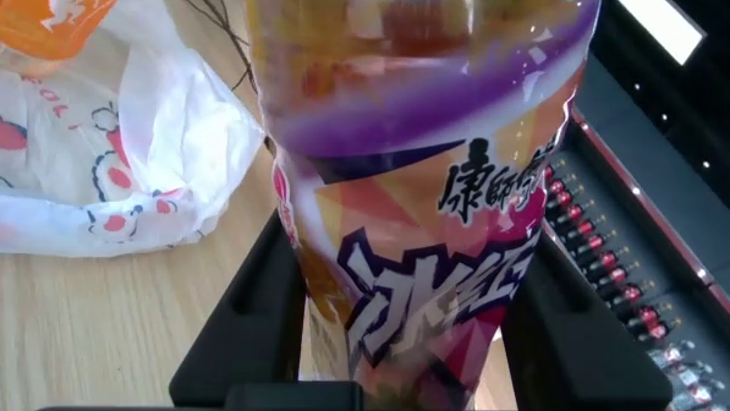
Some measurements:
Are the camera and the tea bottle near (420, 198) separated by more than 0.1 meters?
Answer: Nope
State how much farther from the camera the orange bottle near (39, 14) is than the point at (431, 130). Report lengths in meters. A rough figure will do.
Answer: 0.17 meters
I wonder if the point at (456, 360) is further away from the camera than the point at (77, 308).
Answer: Nope
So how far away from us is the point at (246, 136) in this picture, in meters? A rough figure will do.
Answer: 0.33 meters
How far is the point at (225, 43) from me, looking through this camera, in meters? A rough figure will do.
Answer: 0.59 meters
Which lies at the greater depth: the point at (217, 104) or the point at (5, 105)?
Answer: The point at (217, 104)
